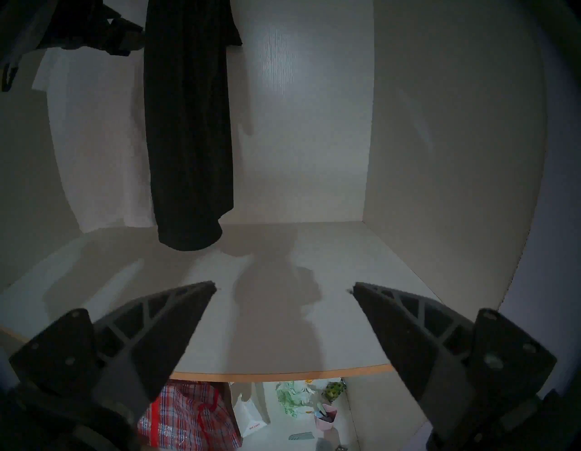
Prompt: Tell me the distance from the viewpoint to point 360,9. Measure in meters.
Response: I'd say 0.516 m.

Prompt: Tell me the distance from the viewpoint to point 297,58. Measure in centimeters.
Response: Estimated at 56.5 cm.

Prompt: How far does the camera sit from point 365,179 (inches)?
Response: It's roughly 27.9 in from the lens.

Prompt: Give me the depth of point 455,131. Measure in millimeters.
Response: The depth is 329 mm.

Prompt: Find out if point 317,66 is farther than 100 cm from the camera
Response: No

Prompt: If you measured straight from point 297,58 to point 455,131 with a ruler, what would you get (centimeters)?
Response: Roughly 46.1 cm in a straight line.

